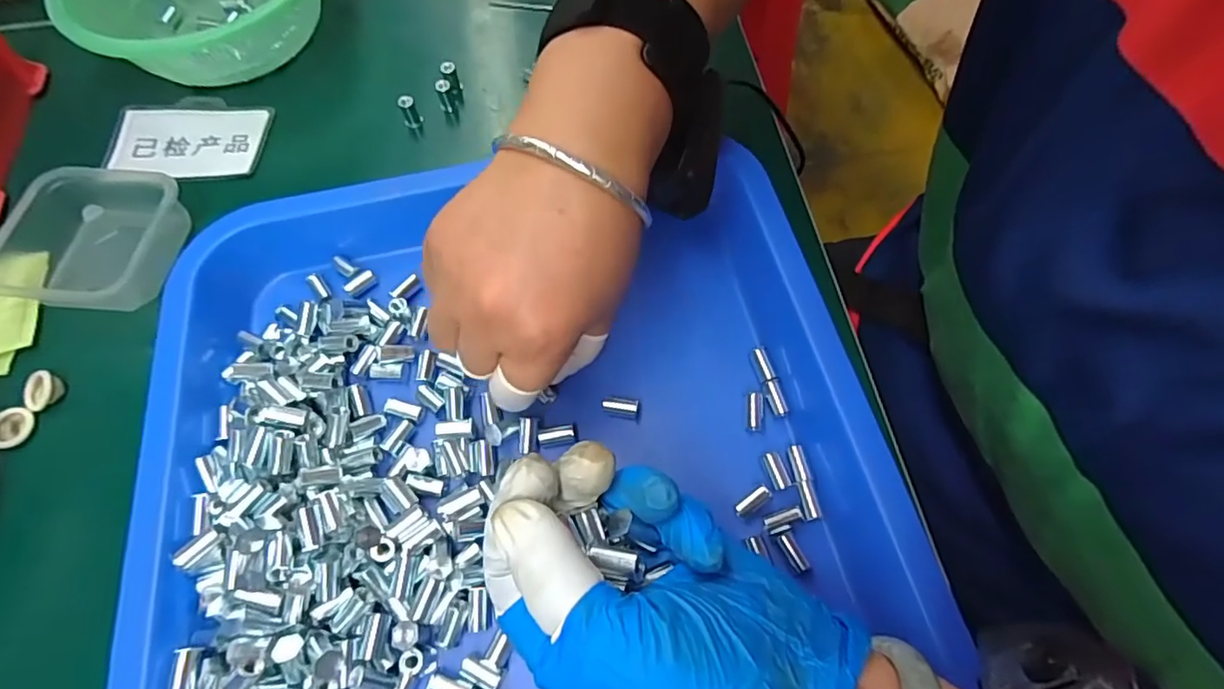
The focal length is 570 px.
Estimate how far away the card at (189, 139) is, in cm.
35.8
